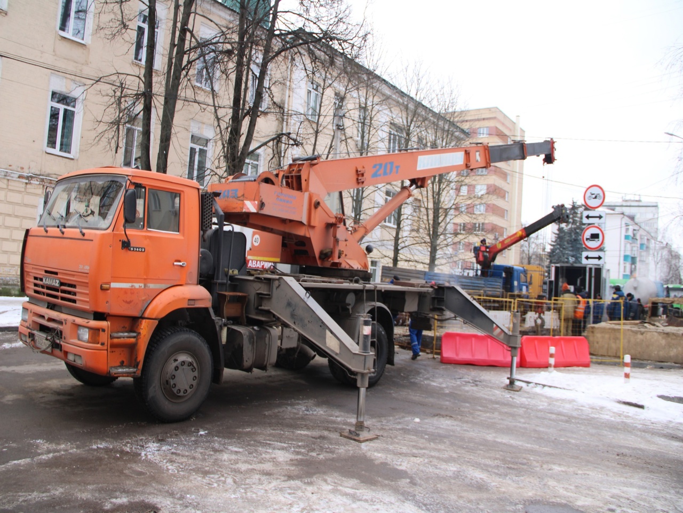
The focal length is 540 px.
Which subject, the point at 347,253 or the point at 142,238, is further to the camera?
the point at 347,253

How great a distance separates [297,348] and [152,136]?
12958 mm

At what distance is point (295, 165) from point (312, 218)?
0.92 metres

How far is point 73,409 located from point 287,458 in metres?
2.91

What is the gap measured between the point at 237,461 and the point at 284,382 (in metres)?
3.87

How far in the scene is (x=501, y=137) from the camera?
48469mm

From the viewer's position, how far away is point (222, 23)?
800 inches

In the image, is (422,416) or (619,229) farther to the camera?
(619,229)

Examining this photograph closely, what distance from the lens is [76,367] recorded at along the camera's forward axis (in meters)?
7.10

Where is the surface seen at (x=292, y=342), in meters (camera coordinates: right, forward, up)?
(-0.68, 7.49, -1.21)

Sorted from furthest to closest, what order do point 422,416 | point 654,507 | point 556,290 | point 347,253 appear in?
1. point 556,290
2. point 347,253
3. point 422,416
4. point 654,507

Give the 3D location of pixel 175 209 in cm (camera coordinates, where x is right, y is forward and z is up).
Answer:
(-199, 640, 56)

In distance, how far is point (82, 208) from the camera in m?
6.13

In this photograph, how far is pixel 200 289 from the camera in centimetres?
648

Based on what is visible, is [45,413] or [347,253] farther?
[347,253]

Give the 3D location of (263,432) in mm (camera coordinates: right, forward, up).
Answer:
(-887, 6070, -1995)

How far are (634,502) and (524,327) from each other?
1366cm

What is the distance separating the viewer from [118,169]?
618 cm

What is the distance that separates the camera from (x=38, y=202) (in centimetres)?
1547

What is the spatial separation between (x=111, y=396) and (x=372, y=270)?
18627mm

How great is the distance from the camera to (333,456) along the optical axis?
5406 mm

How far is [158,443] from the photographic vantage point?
17.9 ft

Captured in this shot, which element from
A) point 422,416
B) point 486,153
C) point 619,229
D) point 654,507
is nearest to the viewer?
point 654,507
